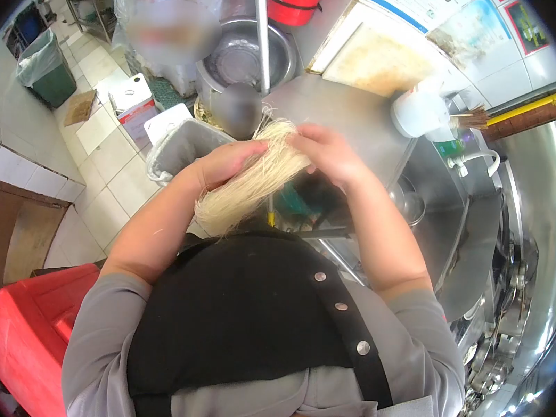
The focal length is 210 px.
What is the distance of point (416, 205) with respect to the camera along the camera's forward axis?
858 mm

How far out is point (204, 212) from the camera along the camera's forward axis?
30.4 centimetres

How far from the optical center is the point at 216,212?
0.317 metres

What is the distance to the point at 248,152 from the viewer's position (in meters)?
0.312

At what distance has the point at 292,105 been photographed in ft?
1.695

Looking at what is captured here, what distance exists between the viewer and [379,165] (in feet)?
1.848

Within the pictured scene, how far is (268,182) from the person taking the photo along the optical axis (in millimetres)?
331

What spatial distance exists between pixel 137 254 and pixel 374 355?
0.317 meters

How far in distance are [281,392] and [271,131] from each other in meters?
0.337

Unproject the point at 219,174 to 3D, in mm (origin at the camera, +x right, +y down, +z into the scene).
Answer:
(-87, -52, 311)

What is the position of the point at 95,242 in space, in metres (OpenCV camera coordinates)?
(-1.195, 0.214, 1.011)

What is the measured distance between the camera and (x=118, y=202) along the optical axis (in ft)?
3.378

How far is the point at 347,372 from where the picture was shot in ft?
0.453

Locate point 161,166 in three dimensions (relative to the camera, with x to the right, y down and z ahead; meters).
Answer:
(-0.427, -0.156, 0.690)

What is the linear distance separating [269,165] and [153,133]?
2.758ft
